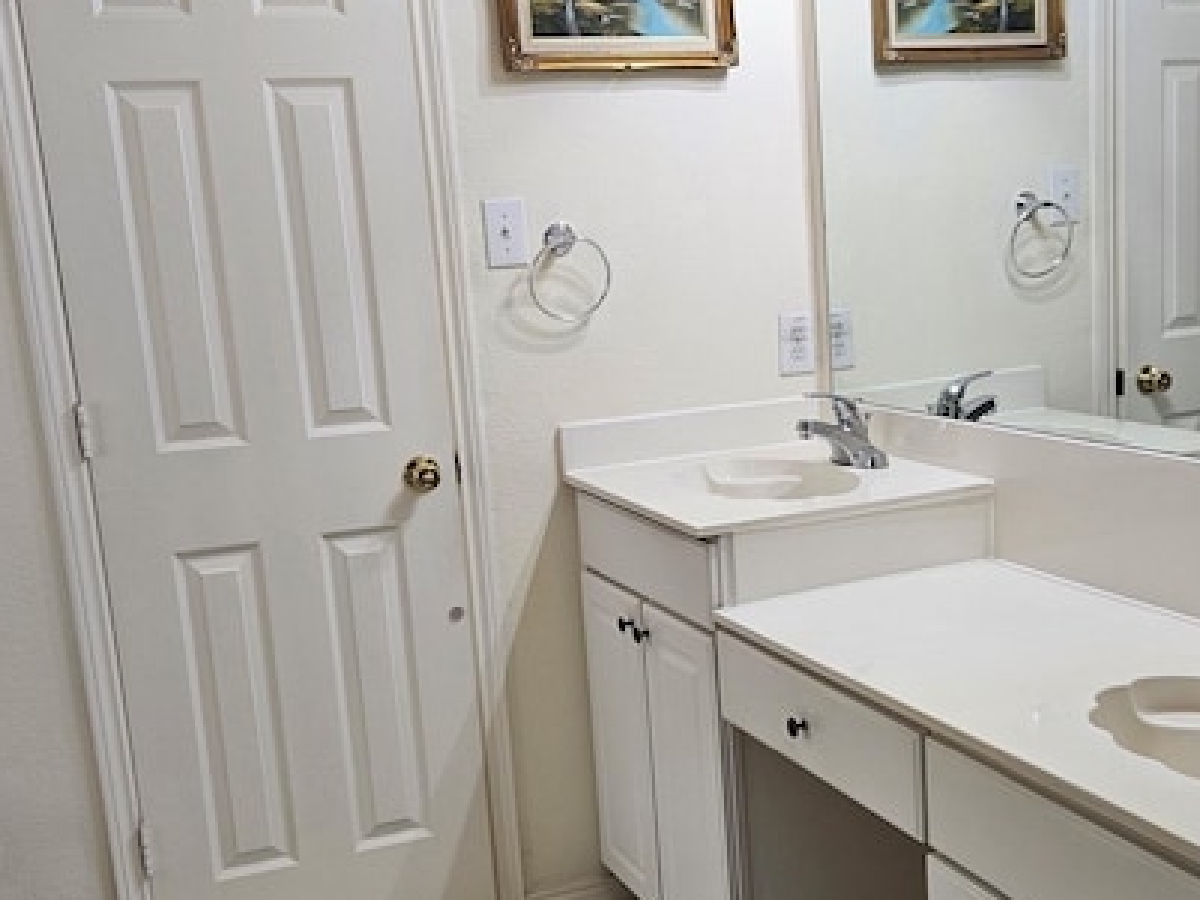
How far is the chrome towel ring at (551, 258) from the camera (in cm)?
284.6
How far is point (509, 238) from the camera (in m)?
2.81
